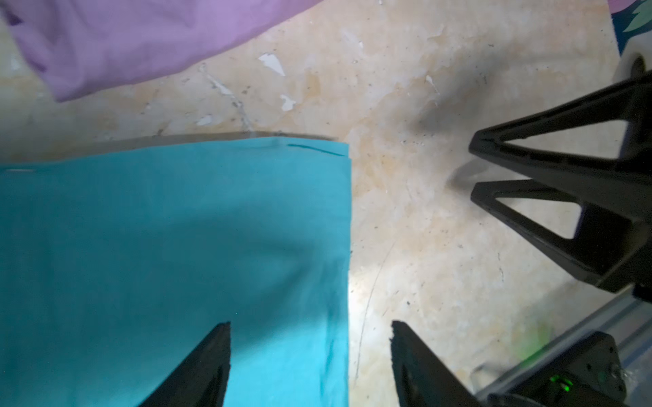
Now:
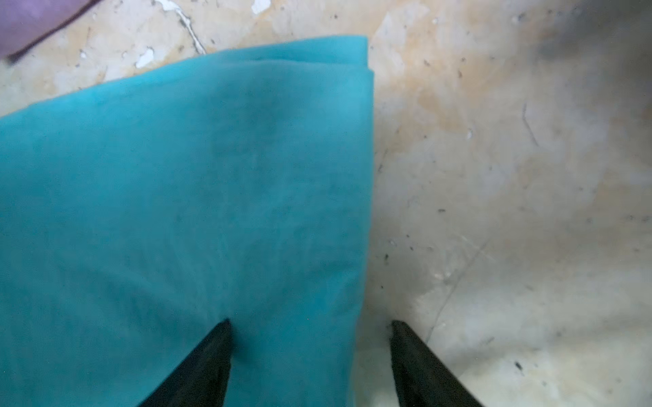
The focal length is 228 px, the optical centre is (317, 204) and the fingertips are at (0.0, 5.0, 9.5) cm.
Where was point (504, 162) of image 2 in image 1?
[400, 205]
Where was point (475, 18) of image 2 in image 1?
[387, 138]
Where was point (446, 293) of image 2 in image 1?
[378, 270]
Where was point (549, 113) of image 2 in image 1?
[415, 184]
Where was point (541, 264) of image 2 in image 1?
[414, 252]
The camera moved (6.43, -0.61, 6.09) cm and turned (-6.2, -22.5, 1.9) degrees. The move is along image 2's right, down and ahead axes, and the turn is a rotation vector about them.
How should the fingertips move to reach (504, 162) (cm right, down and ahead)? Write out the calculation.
Same point in image 1: (400, 205)
Lens distortion: small
Corrected for the turn = (400, 205) rotated by (6.2, 22.5, -1.9) degrees = (527, 171)
Disparity in x = 527 - 504 = 23 px
Pixels from centre = 527 - 317 = 210 px
Depth = (focal length * move right - pixels from centre * move ahead) / disparity = (228 * 6.43 - 210 * 6.09) / 23 = (1466.04 - 1278.9) / 23 = 187.14 / 23 = 8.1 cm
Right of the camera = (x - centre x) * depth / focal length = (504 - 317) * 8.1 / 228 = 6.6 cm
Down from the camera = (y - centre y) * depth / focal length = (162 - 204) * 8.1 / 228 = -1.5 cm
From the fingertips = (right, down, depth) - fingertips = (6.6, -1.5, 8.1) - (0.0, 5.0, 9.5) = (6.6, -6.5, -1.4) cm
Between the fingers? no
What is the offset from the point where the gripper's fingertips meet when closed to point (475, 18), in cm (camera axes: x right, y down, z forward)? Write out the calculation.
Same point in image 1: (387, 138)
Lens distortion: small
Corrected for the turn = (387, 138) rotated by (6.2, 22.5, -1.9) degrees = (508, 85)
Disparity in y = 85 - 18 = 67 px
Pixels from centre = 85 - 204 = -119 px
Depth = (focal length * move down - pixels from centre * move ahead) / disparity = (228 * (-0.61) - (-119) * 6.09) / 67 = (-139.08 - (-724.71)) / 67 = 585.63 / 67 = 8.7 cm
Right of the camera: about 6.1 cm
Down from the camera: about -6.7 cm
From the fingertips = (right, down, depth) - fingertips = (6.1, -6.7, 8.7) - (0.0, 5.0, 9.5) = (6.1, -11.7, -0.8) cm
Between the fingers? no
